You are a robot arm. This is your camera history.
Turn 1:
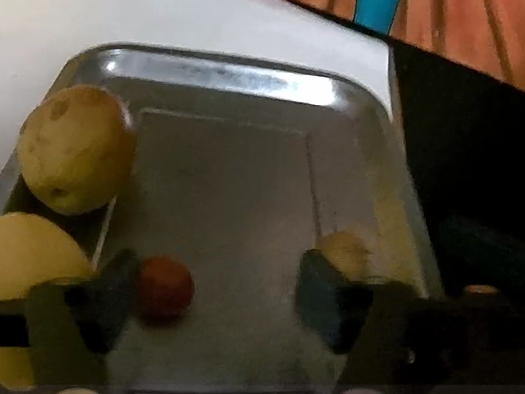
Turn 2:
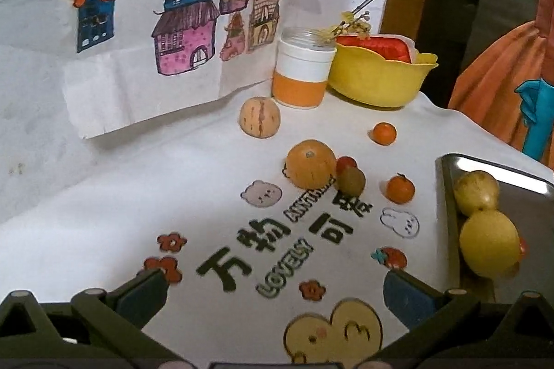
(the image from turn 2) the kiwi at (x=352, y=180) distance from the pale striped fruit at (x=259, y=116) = 130 millimeters
